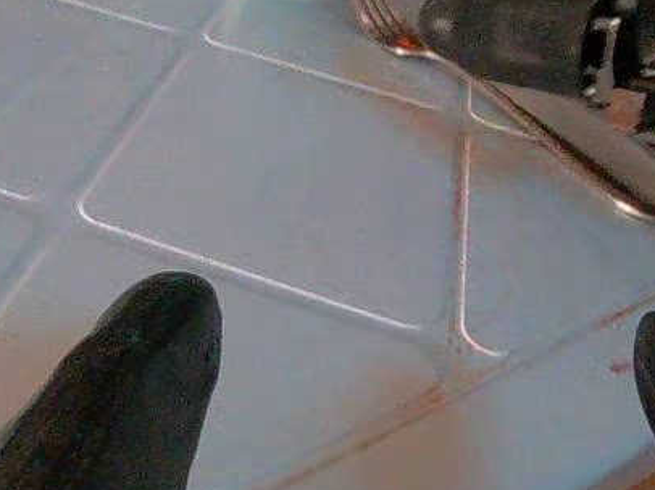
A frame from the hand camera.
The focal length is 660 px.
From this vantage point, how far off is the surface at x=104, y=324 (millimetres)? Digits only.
89
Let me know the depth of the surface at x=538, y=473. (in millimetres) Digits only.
140
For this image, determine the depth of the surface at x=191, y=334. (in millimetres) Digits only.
91
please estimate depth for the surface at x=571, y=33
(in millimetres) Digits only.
165
